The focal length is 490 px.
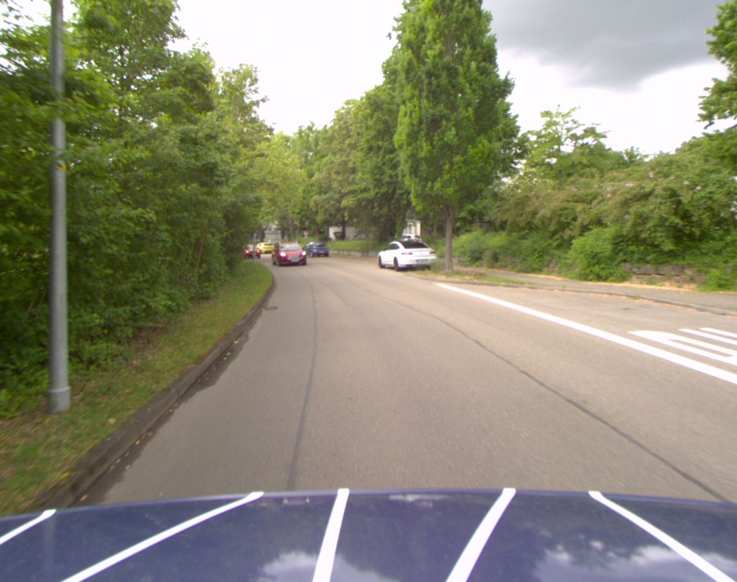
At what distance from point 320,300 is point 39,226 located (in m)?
10.7

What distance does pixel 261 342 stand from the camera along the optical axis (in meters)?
8.56

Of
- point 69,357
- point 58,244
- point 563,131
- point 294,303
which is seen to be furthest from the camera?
point 563,131

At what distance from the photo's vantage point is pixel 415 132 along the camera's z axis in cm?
1729

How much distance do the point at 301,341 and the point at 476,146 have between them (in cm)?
1125

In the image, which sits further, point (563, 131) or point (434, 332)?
point (563, 131)

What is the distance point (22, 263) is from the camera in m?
4.01

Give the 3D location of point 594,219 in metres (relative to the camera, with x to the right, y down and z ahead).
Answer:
(7.18, -2.34, 15.93)

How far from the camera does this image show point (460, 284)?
1664 cm

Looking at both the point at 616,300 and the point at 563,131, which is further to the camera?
the point at 563,131

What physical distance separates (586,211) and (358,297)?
321 inches

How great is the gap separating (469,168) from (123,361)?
53.1 ft

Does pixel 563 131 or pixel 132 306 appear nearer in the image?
pixel 132 306

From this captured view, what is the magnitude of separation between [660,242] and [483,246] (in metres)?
9.86

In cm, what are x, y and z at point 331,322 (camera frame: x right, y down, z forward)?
(-81, 64, 1040)

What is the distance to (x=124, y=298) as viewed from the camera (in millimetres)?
5966

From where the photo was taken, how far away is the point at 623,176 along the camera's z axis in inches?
533

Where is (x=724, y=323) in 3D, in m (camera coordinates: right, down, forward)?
(6.22, 0.52, 9.03)

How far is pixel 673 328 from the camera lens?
8673mm

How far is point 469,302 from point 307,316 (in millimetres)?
4191

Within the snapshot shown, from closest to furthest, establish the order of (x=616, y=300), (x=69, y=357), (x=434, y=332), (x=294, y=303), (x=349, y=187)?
(x=69, y=357)
(x=434, y=332)
(x=616, y=300)
(x=294, y=303)
(x=349, y=187)

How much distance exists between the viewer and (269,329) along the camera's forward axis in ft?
32.4

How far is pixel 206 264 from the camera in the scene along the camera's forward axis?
1254 cm
